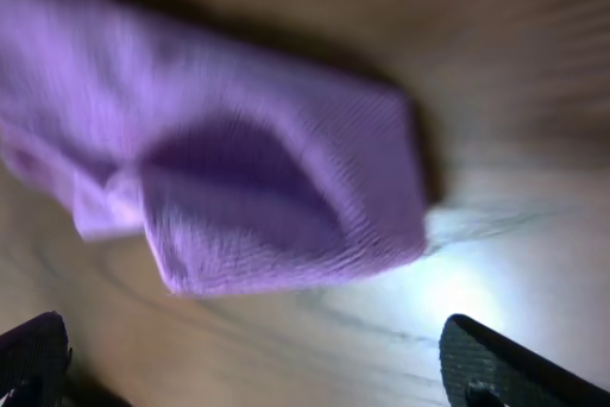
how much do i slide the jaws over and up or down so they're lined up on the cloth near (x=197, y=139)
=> Correction is 2.0 cm left and 3.1 cm up.
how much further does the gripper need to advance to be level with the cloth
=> Approx. 7.5 cm.
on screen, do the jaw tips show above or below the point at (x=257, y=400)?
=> In the image, the jaw tips are above the point at (x=257, y=400).
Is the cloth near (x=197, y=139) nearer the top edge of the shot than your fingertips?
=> Yes.
